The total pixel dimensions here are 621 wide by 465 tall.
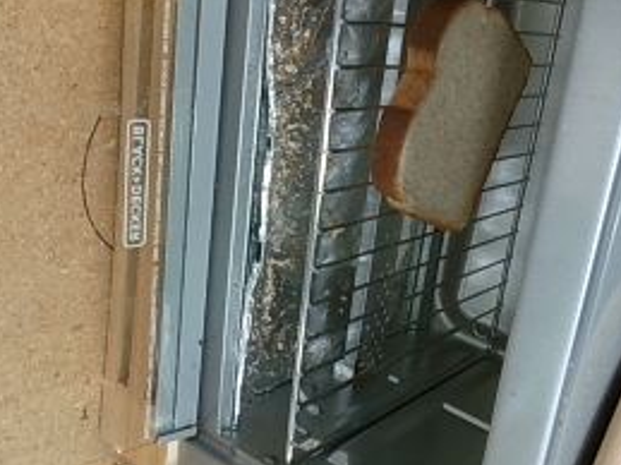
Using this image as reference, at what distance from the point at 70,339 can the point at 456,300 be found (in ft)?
0.900

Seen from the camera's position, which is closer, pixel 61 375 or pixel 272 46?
pixel 272 46

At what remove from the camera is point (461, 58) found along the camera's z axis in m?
0.347

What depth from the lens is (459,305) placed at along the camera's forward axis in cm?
53.9

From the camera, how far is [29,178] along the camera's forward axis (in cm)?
36.0

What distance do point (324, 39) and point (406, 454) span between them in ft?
0.739

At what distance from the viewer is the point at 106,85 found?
0.376 meters

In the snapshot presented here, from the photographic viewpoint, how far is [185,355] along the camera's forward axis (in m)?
0.380

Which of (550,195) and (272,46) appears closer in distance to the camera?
(550,195)

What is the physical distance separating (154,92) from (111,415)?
0.201m

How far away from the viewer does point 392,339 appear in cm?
51.7

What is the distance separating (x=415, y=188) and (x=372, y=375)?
163mm

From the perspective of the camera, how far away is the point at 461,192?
38.5 cm

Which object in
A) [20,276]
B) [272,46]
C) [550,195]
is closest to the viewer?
[550,195]

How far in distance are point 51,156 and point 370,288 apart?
0.725 feet

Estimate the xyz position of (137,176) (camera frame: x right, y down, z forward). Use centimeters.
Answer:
(-7.8, -2.6, 33.2)

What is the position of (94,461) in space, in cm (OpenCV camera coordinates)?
(-13.2, 14.0, 44.9)

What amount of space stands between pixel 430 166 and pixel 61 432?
25.8 centimetres

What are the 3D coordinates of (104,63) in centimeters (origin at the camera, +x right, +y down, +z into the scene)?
(-10.4, -8.5, 37.2)

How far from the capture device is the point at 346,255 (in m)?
0.460

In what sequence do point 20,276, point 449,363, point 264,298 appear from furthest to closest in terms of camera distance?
1. point 449,363
2. point 264,298
3. point 20,276

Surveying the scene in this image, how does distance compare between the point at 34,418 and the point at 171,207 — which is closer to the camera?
the point at 171,207

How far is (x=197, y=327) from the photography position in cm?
37.8
